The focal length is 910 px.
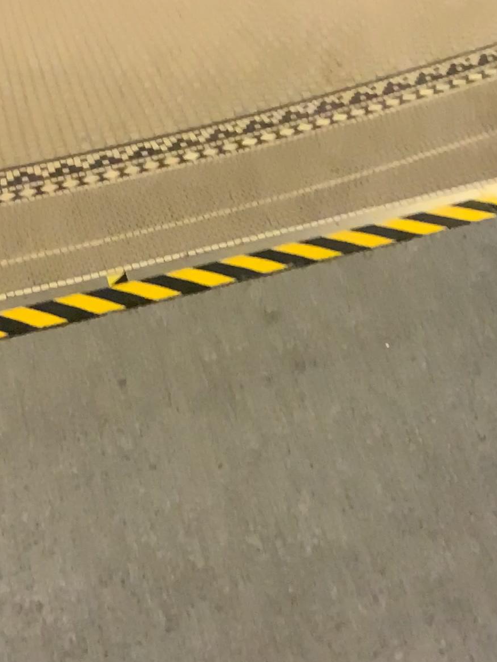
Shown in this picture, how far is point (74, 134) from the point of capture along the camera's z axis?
9.75 feet

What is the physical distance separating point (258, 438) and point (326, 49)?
2.02 metres

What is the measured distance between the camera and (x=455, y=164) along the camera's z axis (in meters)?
2.64

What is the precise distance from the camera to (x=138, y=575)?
159 centimetres

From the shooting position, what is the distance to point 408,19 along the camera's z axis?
3.58 metres

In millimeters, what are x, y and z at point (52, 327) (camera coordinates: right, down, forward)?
(-468, -9, 2167)

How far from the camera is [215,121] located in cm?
297

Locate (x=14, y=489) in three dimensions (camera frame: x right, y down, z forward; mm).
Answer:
(-461, 312, 1772)

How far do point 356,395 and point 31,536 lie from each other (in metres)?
0.72

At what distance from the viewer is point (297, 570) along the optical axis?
61.9 inches

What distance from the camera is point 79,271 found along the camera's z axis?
2357 mm

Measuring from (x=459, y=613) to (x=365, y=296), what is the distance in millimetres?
885

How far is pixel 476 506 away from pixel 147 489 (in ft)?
2.04

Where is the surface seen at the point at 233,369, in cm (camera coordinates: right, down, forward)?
(-3, 9, 201)

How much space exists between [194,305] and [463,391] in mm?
684

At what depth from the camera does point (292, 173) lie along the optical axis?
2.67 m

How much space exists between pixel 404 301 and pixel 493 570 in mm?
774

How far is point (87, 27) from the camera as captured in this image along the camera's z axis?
3735 millimetres
